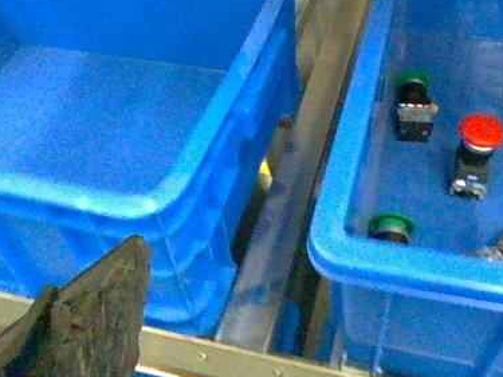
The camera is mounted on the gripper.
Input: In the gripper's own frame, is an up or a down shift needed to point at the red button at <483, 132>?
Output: down
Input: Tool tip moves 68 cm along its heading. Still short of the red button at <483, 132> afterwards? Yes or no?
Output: no
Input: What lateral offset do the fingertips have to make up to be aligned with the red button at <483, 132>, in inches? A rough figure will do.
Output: 6 in right
